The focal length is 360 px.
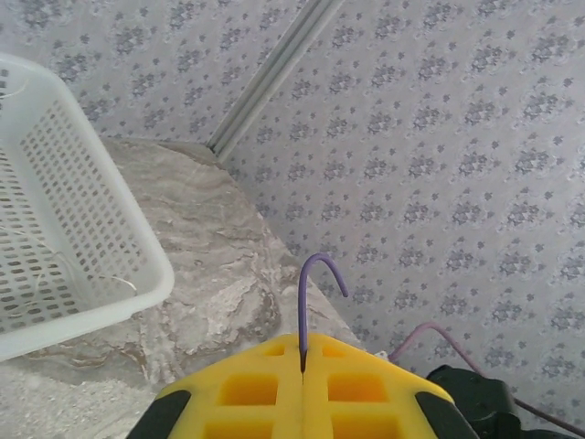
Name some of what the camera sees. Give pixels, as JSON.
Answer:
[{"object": "thin purple wire", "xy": [303, 303]}]

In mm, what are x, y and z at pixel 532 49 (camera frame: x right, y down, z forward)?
(373, -269, 561)

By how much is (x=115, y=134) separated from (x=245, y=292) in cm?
36.8

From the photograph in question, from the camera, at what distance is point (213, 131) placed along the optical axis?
826 mm

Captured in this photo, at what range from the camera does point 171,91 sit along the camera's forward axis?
64.3 centimetres

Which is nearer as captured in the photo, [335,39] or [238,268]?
[238,268]

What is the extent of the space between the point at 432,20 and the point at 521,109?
0.216 metres

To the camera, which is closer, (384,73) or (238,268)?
(238,268)

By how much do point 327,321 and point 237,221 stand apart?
25.0 centimetres

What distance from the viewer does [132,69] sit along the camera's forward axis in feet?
1.822

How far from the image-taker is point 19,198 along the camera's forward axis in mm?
409

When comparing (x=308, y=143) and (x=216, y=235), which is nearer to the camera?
(x=216, y=235)

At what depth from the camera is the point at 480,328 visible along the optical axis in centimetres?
64.6

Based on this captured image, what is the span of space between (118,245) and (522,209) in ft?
1.992

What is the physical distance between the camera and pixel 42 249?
0.386 metres

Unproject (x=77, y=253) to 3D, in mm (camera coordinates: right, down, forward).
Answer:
(-244, 37, 395)

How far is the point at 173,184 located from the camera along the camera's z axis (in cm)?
63.0

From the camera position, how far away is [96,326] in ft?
0.891
